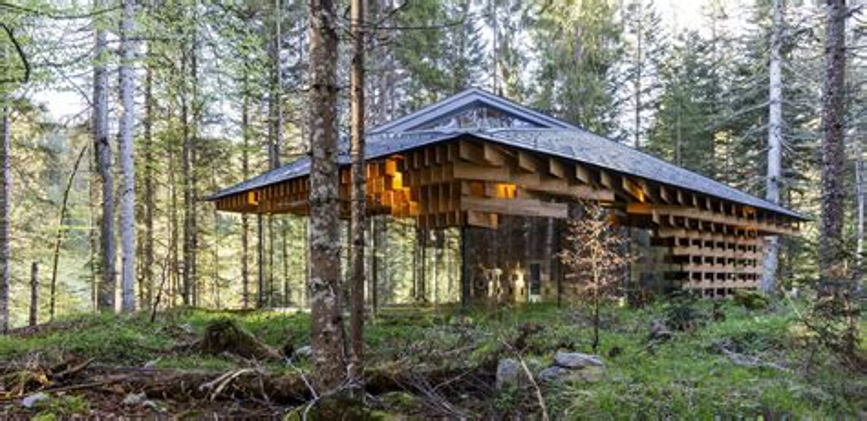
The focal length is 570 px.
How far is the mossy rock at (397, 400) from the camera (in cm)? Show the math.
Opposite edges: (379, 399), (420, 403)
Physical size ≈ 29.8 cm
Size in pixels = sqrt((420 - 379)^2 + (403 - 399)^2) = 41 px
Distance = focal length * physical size / size in pixels = 570 * 29.8 / 41 = 414.3 cm
